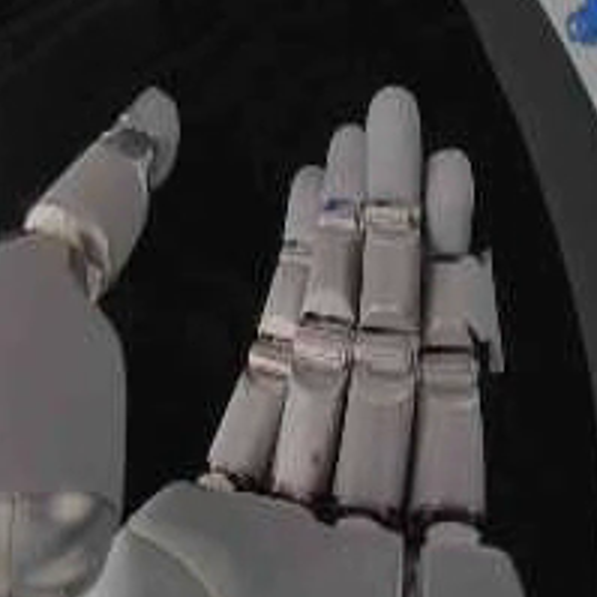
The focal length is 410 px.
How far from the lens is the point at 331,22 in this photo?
0.737 meters

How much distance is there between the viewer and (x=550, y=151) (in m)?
0.329

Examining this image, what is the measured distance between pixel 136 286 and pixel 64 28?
28.46 inches

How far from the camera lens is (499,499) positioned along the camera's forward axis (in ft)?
1.850

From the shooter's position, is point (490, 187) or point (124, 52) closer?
point (490, 187)

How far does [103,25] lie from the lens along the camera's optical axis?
0.879 meters

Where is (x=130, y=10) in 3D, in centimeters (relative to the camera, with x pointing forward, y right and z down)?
(86.5, -40.3, -59.3)

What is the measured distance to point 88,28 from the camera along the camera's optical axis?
0.891 meters

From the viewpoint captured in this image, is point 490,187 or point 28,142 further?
point 28,142

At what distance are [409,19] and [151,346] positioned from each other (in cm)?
69.3

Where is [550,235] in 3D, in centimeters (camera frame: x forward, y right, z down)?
(60.5, 41.0, -7.0)

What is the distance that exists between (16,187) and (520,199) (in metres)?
1.112

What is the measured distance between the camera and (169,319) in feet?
2.303

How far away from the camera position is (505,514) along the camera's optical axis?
55.9 cm

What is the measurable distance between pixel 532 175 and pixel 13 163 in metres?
1.179

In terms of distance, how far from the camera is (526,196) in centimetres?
62.2

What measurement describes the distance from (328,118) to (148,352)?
468mm

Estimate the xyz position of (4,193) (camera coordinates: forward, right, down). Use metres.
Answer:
(0.860, -0.765, -0.217)

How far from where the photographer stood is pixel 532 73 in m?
0.318

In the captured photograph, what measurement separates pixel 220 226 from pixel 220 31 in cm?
36.5
